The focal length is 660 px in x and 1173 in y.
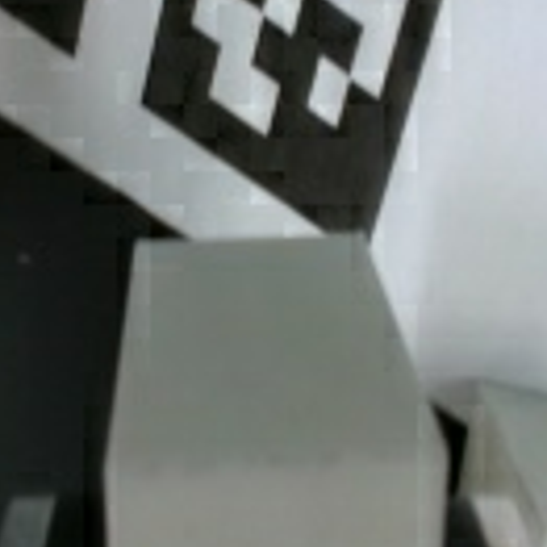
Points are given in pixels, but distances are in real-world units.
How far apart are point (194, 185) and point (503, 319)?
0.214 ft

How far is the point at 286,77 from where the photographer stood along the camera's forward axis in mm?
125

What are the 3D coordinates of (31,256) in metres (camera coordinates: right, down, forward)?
(-0.048, -0.002, 0.129)

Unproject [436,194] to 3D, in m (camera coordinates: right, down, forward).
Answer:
(0.032, -0.009, 0.133)

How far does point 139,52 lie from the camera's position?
0.12 meters

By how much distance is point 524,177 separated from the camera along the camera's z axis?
5.27 inches

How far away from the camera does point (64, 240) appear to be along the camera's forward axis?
128mm

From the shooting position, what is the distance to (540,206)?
13.6 cm

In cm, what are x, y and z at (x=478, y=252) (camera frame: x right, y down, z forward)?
(4.1, -0.3, 13.7)

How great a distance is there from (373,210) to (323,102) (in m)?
0.02

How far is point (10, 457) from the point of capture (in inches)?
5.42

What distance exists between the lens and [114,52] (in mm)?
121

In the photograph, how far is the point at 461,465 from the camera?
14.7cm

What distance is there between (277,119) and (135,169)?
28 mm

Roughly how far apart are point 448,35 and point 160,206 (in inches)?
2.29

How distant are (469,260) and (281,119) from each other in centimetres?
4.2

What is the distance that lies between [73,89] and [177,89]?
0.065ft

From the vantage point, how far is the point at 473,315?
0.458 ft
